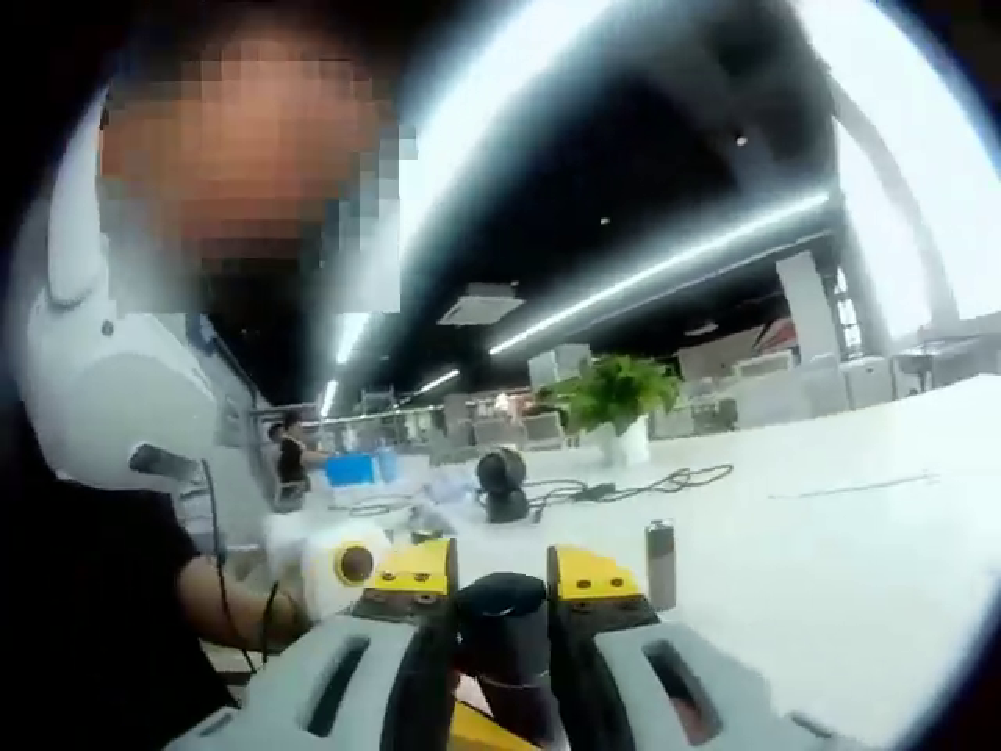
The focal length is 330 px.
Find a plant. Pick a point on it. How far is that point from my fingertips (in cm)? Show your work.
Where the fingertips would meet: pixel (543, 522), depth: about 12.8 cm
Plant: pixel (620, 387), depth: about 83.3 cm
Forward = object depth - fingertip depth = 83.3 - 12.8 = 70.5 cm
Right of the fingertips: about 25.8 cm
Down from the fingertips: about -5.4 cm
Straight-line distance = sqrt(forward^2 + right^2 + down^2) = sqrt(70.5^2 + 25.8^2 + (-5.4)^2) = 75.3 cm
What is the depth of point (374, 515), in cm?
76.7
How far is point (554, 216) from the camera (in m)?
2.77
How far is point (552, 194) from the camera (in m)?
2.48
